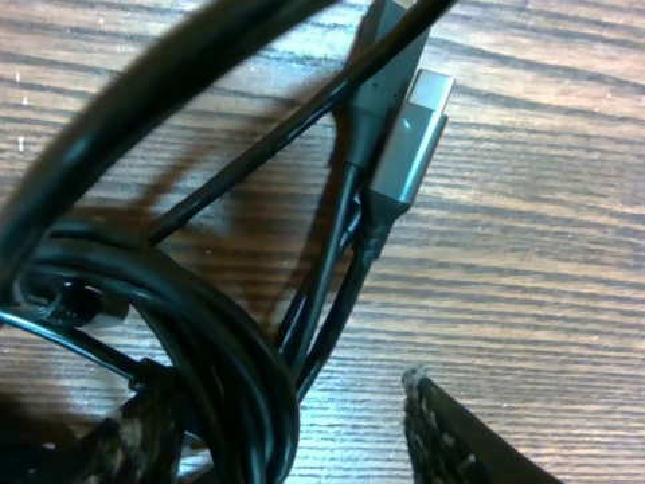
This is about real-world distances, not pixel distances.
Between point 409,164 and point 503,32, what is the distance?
46mm

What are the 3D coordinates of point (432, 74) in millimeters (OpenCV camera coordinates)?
(25, -38, 100)

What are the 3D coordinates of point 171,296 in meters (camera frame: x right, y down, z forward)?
(-0.033, 0.012, 0.093)

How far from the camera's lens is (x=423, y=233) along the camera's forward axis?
12.0cm

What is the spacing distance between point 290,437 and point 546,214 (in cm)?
9.1

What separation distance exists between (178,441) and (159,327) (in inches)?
1.03

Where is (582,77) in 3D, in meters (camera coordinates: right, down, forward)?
(0.068, -0.043, 0.117)

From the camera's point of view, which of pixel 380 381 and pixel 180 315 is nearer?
pixel 180 315

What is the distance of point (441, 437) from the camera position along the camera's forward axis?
0.074 meters

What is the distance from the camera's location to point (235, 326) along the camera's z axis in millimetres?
97

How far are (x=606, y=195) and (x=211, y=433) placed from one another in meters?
0.124

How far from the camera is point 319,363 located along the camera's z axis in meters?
0.120

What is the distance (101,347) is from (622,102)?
0.499 ft

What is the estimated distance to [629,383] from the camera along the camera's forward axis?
13.9 cm

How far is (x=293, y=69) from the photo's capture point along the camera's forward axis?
10.7cm

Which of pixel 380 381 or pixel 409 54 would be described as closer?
pixel 409 54

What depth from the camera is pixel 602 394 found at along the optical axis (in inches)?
5.46

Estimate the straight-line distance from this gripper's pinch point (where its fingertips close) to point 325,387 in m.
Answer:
0.033

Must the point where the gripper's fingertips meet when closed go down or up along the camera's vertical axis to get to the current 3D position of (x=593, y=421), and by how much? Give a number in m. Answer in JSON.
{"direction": "down", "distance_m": 0.023}

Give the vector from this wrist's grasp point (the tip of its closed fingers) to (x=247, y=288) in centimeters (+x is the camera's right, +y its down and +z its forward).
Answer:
(-1.4, -2.1, 2.2)

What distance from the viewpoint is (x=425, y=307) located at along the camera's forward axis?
0.410ft

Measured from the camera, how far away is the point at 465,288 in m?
0.125

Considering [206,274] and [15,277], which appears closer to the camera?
[15,277]

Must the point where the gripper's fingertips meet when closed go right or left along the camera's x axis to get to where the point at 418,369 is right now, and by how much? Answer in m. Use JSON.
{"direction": "right", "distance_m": 0.034}
